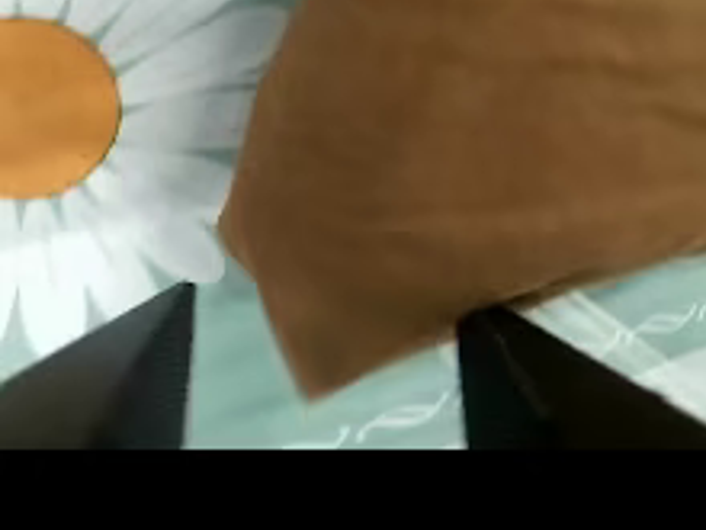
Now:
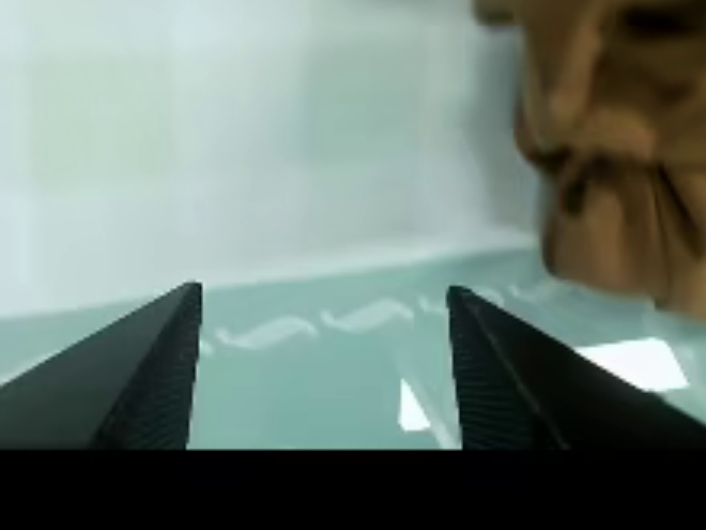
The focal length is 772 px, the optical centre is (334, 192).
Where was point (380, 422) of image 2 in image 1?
out of view
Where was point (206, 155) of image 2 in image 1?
out of view
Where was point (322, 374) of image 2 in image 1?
out of view
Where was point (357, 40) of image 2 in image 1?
out of view
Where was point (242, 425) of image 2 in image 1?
out of view
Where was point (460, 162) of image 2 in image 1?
out of view
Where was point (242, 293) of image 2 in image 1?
out of view
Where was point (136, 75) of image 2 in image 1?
out of view
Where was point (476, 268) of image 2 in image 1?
out of view
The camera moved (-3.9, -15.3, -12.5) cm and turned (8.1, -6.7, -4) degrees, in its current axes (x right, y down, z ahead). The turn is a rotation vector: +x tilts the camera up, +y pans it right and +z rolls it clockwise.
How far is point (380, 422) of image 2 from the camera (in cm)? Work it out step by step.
In image 1: out of view, so can't triangulate
Estimated depth ~ 27.5 cm
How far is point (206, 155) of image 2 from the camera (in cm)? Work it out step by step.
In image 1: out of view, so can't triangulate
Estimated depth ~ 23.0 cm
